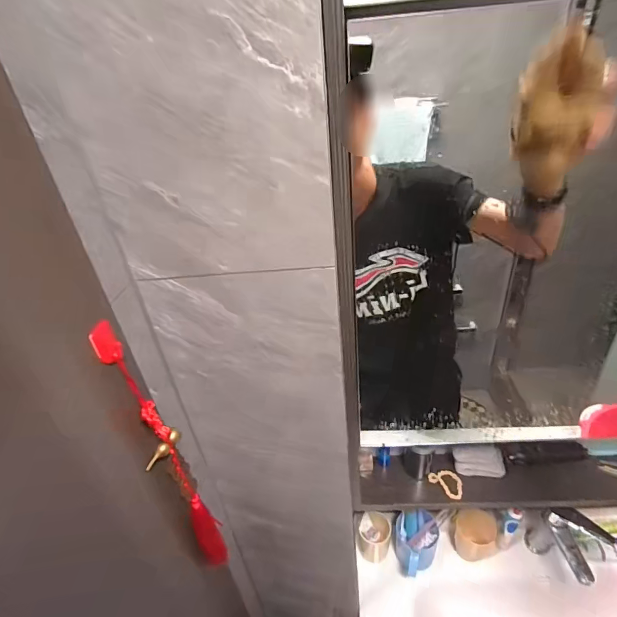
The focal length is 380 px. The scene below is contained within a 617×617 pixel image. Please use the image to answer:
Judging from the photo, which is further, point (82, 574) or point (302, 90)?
point (82, 574)

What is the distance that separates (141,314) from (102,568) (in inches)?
40.78

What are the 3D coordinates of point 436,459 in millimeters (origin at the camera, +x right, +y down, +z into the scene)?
(245, 286, 715)

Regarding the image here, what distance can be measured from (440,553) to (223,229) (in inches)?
32.71

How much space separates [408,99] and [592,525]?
1350mm

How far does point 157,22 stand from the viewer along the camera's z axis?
0.26 m

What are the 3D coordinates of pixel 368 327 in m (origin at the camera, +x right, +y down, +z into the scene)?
(0.155, 0.049, 0.986)

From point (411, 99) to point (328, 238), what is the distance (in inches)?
51.02

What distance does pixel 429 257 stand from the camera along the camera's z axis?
88.1cm

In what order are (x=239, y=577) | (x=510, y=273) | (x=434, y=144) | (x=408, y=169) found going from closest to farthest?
(x=239, y=577), (x=408, y=169), (x=434, y=144), (x=510, y=273)

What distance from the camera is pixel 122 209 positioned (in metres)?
0.32

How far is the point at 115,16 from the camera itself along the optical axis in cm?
25.8

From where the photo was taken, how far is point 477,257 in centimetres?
185.3

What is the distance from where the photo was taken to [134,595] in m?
1.09

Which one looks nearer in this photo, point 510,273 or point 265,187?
point 265,187

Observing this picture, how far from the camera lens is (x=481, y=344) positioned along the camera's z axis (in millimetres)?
2044

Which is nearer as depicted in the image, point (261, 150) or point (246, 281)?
point (261, 150)

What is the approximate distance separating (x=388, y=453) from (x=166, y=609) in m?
0.94

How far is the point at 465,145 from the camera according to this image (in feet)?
4.81

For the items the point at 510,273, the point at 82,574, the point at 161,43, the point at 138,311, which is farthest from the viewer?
the point at 510,273

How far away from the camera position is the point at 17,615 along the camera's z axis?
881 mm

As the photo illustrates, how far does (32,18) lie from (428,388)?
3.244 ft

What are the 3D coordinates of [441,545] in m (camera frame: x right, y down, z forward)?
(0.290, 0.515, 0.812)
